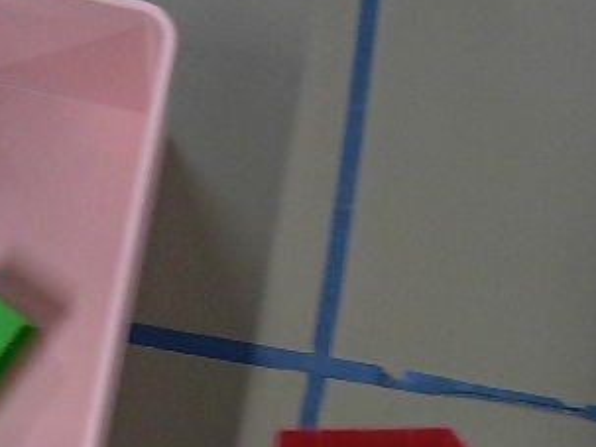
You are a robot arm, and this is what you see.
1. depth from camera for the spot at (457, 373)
43.5 centimeters
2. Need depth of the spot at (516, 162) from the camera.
45.9 centimeters
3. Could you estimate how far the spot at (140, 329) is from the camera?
42.9 centimeters
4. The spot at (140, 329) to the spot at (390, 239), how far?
12.8 centimeters
